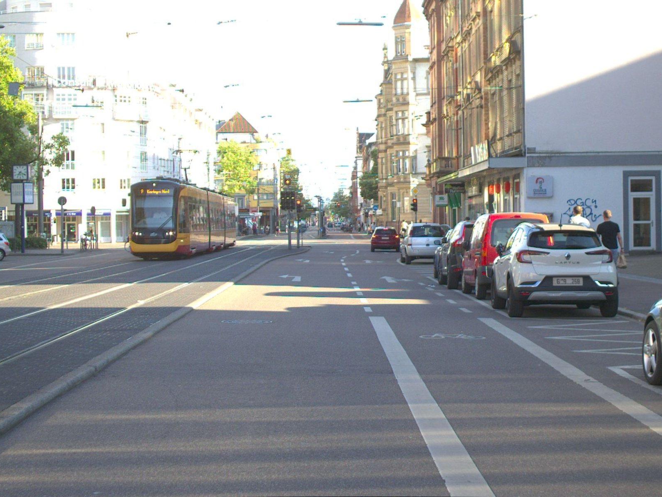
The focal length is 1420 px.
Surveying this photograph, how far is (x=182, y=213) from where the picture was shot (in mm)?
62021

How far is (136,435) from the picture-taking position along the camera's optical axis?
10.3 meters

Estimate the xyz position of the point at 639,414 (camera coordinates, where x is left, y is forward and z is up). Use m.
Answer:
(-2.56, 11.73, -1.37)

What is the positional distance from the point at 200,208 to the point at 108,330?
42.5m

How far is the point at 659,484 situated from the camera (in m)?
8.61

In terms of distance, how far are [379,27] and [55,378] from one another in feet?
125

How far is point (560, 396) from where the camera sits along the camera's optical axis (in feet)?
43.0

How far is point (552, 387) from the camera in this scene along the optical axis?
45.4 ft

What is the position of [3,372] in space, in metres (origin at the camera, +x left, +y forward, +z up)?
(3.23, 14.03, -1.21)

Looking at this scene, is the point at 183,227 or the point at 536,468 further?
the point at 183,227

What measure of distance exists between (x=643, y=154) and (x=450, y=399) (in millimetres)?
42703

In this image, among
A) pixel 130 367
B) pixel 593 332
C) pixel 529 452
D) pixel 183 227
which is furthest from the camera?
pixel 183 227

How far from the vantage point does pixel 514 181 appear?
60.3 metres

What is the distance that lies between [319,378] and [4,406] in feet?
13.3

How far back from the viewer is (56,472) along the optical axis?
878 cm

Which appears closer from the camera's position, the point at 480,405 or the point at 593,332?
the point at 480,405

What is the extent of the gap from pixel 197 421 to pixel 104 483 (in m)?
2.67

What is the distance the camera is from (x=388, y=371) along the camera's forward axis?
1503 centimetres

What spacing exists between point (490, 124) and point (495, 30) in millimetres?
5135

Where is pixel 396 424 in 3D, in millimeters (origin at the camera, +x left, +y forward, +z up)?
(-506, 10973, -1352)

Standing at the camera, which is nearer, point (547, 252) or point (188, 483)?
point (188, 483)

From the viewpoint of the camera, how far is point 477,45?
250 ft

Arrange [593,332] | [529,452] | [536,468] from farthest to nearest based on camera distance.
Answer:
[593,332] > [529,452] > [536,468]
